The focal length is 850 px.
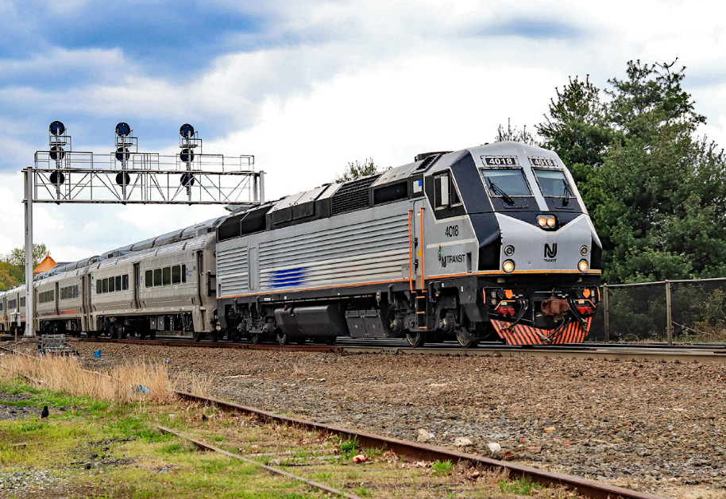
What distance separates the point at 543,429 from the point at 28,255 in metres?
39.1

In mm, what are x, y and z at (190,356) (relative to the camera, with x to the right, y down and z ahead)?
(-4811, 2975, 23588)

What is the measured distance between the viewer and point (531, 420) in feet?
31.6

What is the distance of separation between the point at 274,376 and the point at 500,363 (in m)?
4.50

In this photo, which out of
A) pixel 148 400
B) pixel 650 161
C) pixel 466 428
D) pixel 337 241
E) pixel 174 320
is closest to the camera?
pixel 466 428

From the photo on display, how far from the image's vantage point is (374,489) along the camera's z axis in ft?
21.9

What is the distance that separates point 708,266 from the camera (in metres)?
25.2

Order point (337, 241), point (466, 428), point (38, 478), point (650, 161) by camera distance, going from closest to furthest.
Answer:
point (38, 478)
point (466, 428)
point (337, 241)
point (650, 161)

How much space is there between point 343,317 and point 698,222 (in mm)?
11195

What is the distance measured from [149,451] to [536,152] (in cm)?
1195

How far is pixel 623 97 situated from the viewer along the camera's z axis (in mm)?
38765

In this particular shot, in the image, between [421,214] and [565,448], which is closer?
[565,448]

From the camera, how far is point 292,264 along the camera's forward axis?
77.0ft

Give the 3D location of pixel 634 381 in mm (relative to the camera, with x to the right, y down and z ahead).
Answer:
(3936, 1908, 12300)

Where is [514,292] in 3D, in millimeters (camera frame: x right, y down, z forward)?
(2980, 837, 16690)

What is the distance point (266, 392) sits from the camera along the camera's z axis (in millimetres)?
14161

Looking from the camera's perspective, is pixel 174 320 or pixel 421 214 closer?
pixel 421 214

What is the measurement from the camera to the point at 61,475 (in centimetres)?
743

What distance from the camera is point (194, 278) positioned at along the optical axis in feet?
97.5

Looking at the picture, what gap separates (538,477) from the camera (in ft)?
21.5

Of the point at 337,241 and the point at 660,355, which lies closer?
the point at 660,355

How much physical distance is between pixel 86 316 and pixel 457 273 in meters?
31.2

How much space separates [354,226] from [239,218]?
811 cm
